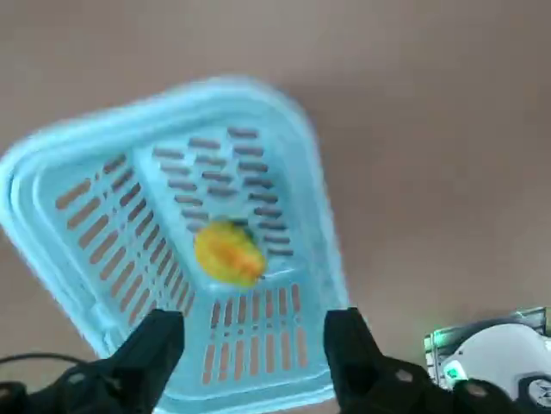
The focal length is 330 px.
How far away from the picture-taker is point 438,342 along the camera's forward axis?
0.566m

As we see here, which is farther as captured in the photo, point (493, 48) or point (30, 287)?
point (30, 287)

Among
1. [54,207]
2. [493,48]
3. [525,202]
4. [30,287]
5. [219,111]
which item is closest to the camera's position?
[219,111]

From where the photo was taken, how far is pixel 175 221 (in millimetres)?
434

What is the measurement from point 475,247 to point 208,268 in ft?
1.242

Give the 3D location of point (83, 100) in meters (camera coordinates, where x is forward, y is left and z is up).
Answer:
(0.372, 0.220, 0.124)

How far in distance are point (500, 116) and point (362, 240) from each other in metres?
0.225

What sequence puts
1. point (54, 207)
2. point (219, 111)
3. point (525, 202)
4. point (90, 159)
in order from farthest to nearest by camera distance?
point (525, 202), point (90, 159), point (54, 207), point (219, 111)

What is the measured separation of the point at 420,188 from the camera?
0.433 meters

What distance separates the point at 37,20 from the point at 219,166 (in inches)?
9.11

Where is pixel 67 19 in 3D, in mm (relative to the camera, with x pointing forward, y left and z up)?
(335, 214, 194)

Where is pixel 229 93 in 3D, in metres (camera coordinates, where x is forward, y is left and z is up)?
(0.199, 0.029, 0.070)

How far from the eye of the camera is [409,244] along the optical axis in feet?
1.551

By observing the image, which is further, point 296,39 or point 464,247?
point 464,247

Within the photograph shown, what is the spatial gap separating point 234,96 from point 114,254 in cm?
21.6

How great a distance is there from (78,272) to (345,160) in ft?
1.007

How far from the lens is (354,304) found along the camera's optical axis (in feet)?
1.713

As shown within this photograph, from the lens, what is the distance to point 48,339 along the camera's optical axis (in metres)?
0.540

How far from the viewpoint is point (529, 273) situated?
0.503 meters

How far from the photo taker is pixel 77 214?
0.950ft

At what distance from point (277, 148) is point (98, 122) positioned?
224 millimetres

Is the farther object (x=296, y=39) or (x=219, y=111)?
(x=296, y=39)

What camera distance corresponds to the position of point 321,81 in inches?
14.55
